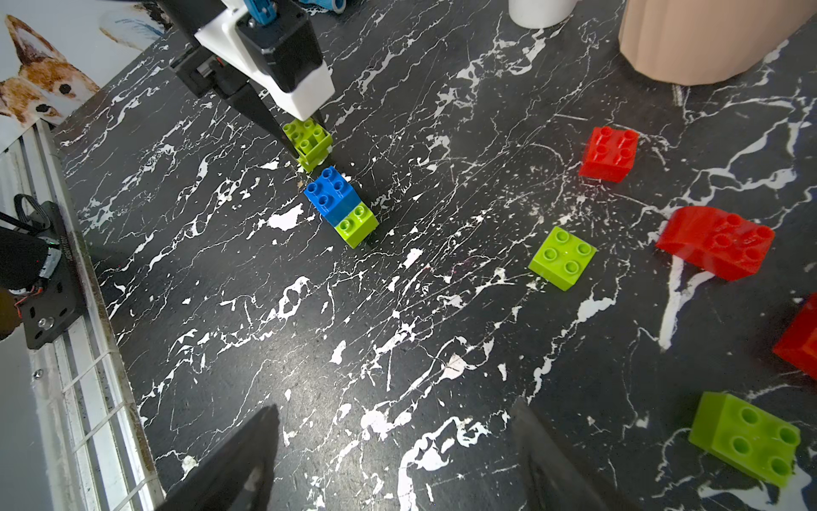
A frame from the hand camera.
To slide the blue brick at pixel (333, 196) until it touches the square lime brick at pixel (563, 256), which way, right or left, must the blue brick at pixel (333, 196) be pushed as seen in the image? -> right
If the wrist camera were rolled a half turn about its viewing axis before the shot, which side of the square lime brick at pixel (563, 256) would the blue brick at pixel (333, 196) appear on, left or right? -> right
